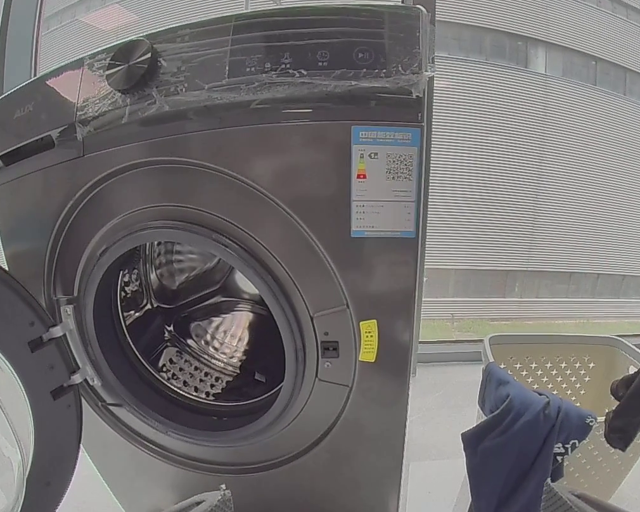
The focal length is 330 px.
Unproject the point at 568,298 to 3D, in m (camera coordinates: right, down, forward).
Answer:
(1.016, 0.136, 1.113)

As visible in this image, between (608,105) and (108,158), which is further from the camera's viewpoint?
(608,105)

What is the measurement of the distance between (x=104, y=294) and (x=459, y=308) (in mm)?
1111

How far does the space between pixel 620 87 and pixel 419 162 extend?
4.264 feet

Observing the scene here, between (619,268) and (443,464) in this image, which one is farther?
(619,268)

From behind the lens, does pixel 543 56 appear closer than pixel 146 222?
No

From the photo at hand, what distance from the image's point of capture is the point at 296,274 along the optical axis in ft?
1.20

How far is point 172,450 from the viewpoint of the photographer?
46.3 centimetres

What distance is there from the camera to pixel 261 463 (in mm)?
444

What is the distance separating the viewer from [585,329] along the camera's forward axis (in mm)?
1135

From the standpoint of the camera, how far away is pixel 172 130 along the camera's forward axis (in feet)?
1.09

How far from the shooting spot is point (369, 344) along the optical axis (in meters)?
0.36

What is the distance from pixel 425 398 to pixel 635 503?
681 millimetres

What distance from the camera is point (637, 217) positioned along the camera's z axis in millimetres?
997

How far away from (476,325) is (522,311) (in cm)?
20.4

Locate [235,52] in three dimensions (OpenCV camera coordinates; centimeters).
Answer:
(-8.6, -19.9, 30.7)

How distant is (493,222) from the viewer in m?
1.07

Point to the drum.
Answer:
[198,337]
